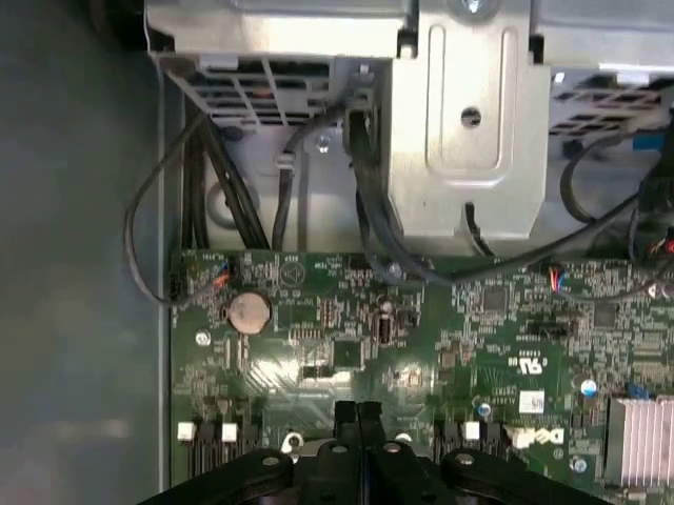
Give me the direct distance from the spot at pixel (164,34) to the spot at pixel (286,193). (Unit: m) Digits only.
0.104
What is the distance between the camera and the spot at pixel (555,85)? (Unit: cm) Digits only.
14.2
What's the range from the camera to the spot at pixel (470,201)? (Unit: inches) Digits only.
5.0
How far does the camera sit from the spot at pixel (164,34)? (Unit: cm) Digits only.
12.5
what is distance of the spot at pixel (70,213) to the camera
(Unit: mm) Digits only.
125
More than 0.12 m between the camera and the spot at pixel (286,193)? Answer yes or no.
yes
